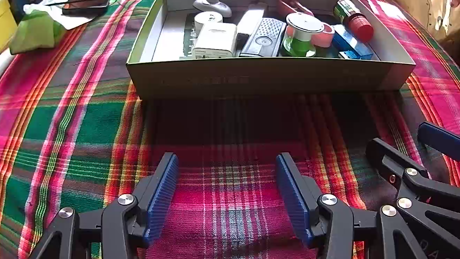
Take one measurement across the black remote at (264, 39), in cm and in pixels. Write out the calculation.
Physical size: about 2.5 cm
Edges: (250, 35), (280, 44)
Size in pixels = sqrt((280 - 250)^2 + (44 - 35)^2) = 31 px
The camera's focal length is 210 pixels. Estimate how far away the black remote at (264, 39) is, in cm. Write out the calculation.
Distance from the camera = focal length * physical size / size in pixels = 210 * 2.5 / 31 = 16.9 cm
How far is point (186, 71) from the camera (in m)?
0.14
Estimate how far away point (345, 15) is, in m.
0.20
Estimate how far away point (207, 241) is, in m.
0.10
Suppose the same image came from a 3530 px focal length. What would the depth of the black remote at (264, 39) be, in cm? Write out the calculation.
Distance from the camera = focal length * physical size / size in pixels = 3530 * 2.5 / 31 = 284.7 cm
